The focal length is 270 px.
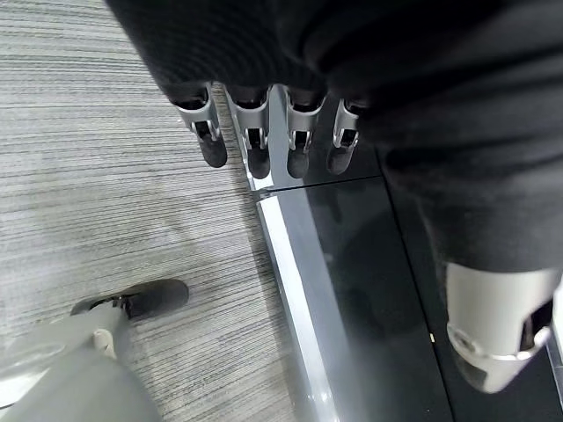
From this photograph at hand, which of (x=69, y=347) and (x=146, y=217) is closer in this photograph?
(x=69, y=347)

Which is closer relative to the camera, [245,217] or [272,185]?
[272,185]

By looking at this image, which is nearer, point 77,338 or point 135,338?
point 77,338

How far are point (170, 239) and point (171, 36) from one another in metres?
0.536

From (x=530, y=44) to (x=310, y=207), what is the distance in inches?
19.24

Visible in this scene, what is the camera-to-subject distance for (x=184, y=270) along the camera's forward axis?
1.815 feet

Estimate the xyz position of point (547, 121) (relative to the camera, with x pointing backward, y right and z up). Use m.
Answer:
(-0.044, 0.042, 0.017)

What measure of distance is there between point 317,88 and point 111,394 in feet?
0.668

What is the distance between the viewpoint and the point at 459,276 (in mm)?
66

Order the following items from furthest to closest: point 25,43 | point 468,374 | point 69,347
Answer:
point 25,43
point 69,347
point 468,374

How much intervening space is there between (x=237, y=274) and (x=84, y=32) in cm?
56.0

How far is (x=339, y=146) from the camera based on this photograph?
0.546ft

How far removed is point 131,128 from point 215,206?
0.218m

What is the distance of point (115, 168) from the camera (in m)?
0.525

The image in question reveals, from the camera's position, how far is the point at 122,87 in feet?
1.797

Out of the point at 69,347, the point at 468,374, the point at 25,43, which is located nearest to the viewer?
the point at 468,374

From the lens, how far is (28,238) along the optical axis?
0.456m

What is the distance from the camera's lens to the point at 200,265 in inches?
22.39

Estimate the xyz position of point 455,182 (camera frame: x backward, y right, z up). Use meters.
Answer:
(-0.054, 0.033, 0.009)

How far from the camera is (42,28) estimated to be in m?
0.498

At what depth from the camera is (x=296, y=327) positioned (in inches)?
19.37

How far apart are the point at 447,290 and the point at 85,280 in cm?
57.4

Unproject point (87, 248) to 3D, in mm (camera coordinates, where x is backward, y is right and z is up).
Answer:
(-488, -354, -38)
